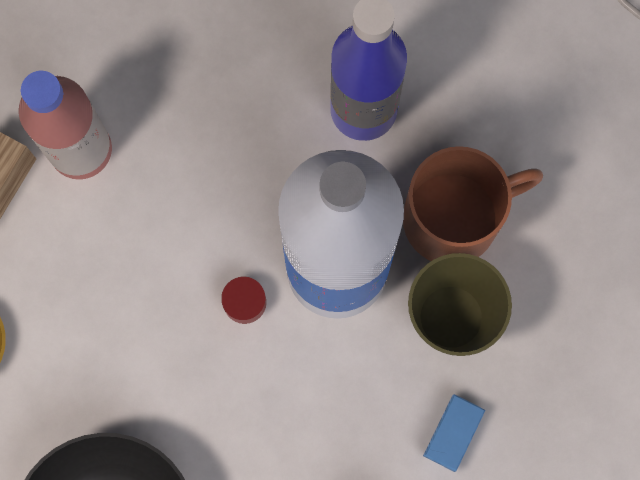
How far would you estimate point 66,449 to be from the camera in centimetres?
109.2

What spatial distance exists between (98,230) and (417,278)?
11.40 inches

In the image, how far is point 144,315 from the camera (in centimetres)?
116.2

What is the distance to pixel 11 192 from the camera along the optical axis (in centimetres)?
117.1

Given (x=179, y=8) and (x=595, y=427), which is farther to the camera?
(x=179, y=8)

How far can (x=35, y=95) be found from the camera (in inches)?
40.22

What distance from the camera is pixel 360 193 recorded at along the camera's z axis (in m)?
0.86

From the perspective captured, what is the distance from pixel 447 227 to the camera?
3.849 feet

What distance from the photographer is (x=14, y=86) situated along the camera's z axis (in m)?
1.20

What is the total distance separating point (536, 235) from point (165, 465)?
14.78 inches

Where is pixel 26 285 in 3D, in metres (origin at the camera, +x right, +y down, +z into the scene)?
(-0.255, 0.040, 1.168)

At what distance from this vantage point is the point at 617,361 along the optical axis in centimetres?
115.4

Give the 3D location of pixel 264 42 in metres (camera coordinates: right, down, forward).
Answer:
(-0.050, -0.178, 1.211)

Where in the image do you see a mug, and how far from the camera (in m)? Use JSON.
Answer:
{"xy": [460, 202], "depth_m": 1.177}

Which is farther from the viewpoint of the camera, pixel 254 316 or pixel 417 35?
pixel 417 35

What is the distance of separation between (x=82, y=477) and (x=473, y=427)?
329mm

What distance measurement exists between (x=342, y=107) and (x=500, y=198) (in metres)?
0.15

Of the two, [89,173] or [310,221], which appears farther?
[89,173]
